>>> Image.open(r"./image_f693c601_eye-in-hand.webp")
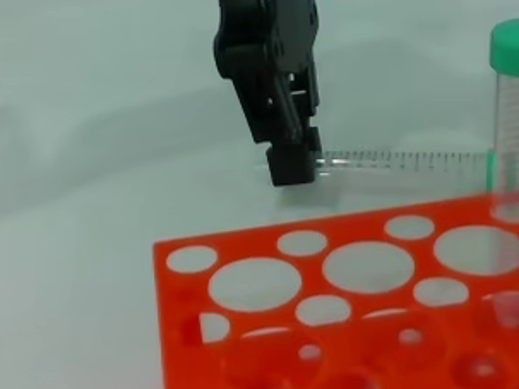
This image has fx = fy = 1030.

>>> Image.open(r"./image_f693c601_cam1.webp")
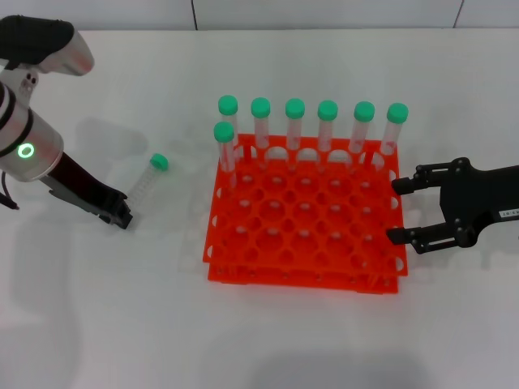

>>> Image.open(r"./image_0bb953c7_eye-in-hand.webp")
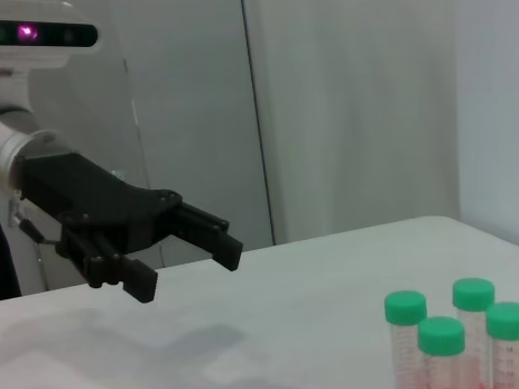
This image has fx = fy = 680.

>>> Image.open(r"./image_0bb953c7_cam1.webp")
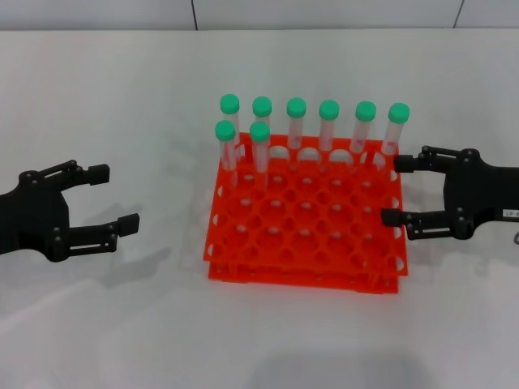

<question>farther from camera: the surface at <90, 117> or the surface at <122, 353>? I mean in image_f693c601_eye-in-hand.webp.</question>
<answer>the surface at <90, 117></answer>
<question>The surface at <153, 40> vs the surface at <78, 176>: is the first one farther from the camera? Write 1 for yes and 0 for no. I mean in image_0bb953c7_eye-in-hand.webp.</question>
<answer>1</answer>
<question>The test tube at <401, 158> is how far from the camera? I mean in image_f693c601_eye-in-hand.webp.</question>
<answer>51.3 cm</answer>
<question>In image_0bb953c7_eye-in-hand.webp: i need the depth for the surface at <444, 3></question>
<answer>98.4 cm</answer>
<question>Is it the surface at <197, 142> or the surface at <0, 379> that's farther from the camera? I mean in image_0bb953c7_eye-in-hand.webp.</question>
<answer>the surface at <197, 142></answer>
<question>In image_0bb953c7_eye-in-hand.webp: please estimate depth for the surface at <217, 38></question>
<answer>200.8 cm</answer>
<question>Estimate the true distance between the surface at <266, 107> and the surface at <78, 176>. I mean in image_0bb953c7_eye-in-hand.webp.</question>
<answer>152.6 cm</answer>
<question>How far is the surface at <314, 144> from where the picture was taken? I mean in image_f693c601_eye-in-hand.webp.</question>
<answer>49.2 cm</answer>
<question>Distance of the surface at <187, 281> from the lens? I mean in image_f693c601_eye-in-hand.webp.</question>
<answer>33.7 cm</answer>
